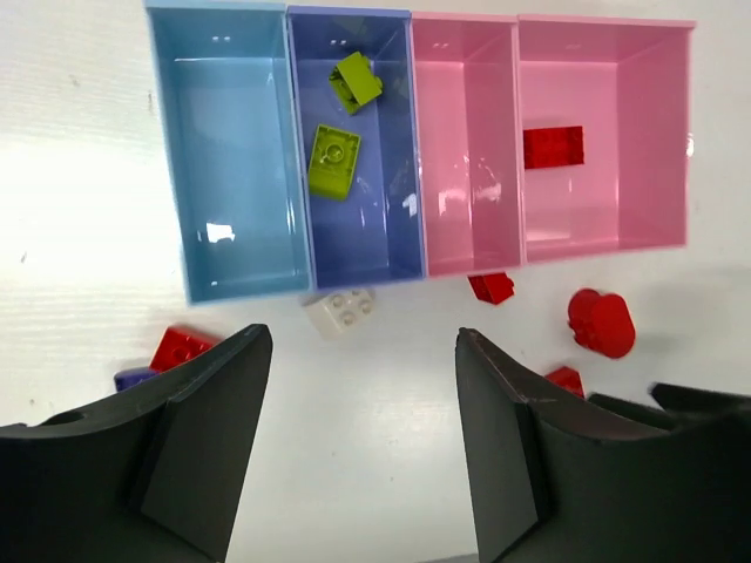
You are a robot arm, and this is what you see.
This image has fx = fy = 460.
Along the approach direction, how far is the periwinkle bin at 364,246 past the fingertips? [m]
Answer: About 0.170 m along the axis.
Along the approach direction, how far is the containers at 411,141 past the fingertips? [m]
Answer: About 0.176 m along the axis.
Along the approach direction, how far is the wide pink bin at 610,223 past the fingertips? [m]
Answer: About 0.230 m along the axis.
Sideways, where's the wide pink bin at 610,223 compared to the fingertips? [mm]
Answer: Around 219 mm right.
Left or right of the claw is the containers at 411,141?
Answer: Right, I think.
